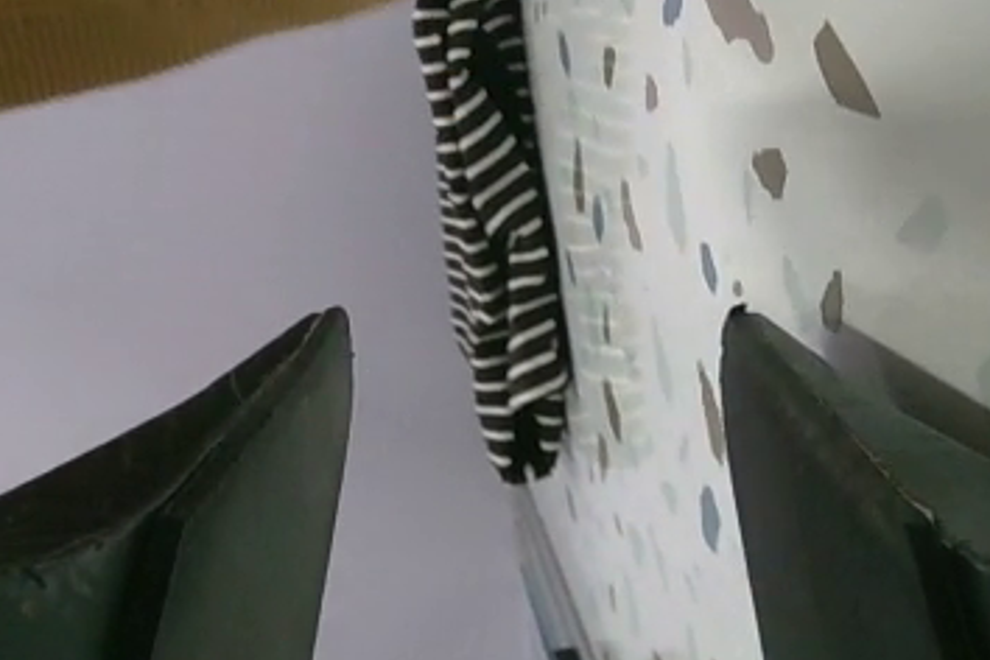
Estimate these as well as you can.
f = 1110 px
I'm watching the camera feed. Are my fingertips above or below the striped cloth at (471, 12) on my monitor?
below
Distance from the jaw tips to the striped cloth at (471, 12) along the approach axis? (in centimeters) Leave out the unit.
23.0
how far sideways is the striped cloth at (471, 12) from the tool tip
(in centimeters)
left by 2.6
